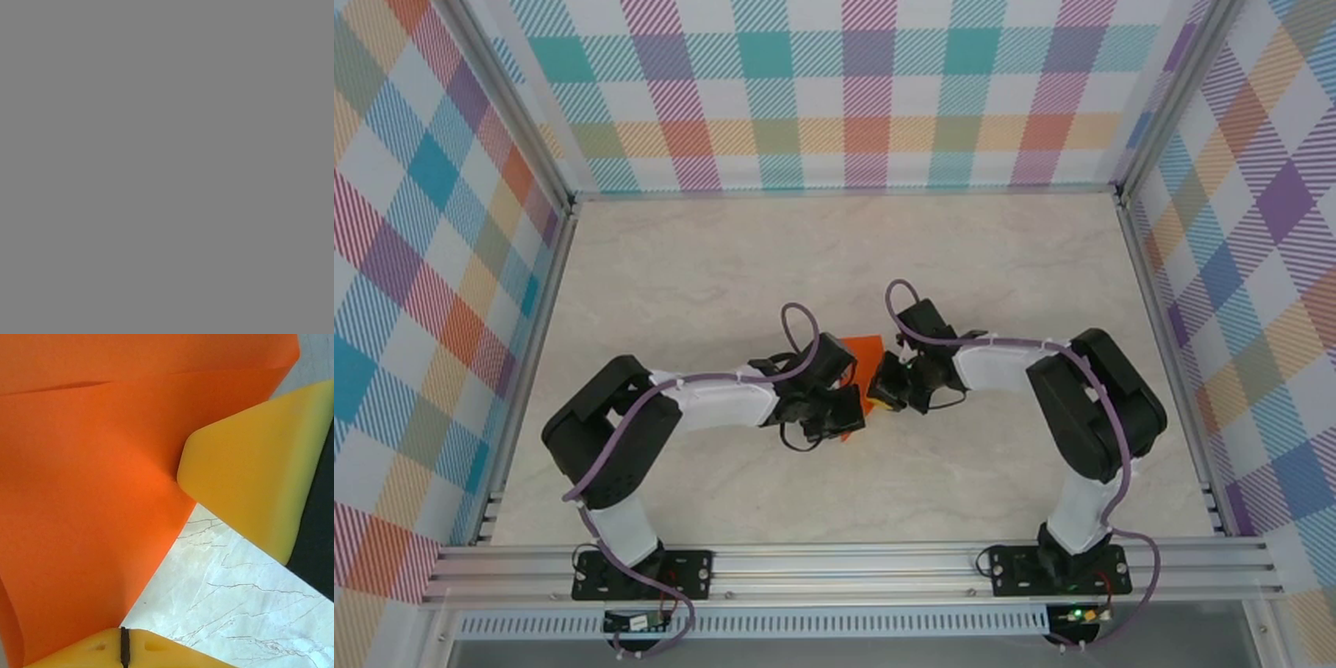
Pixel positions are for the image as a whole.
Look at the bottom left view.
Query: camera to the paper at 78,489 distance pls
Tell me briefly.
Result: Close to 0.077 m.
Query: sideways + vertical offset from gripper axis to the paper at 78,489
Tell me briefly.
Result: 0.011 m to the left and 0.046 m up, roughly.
